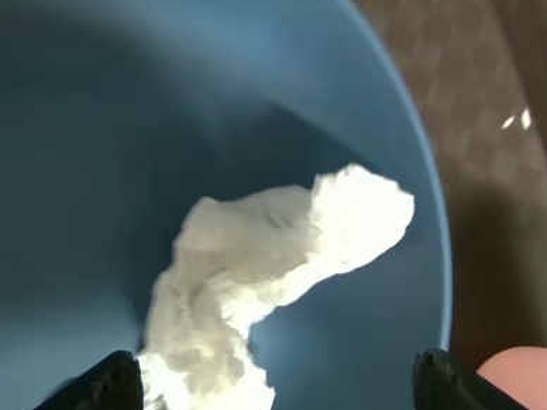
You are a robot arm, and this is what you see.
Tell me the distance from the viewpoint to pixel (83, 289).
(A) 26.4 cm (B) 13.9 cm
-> (B)
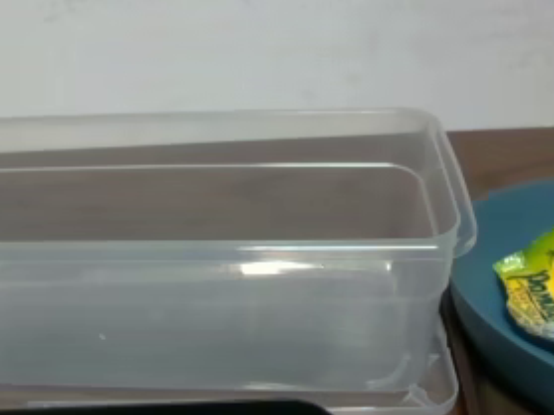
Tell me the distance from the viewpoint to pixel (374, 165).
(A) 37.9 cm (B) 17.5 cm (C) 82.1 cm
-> (A)
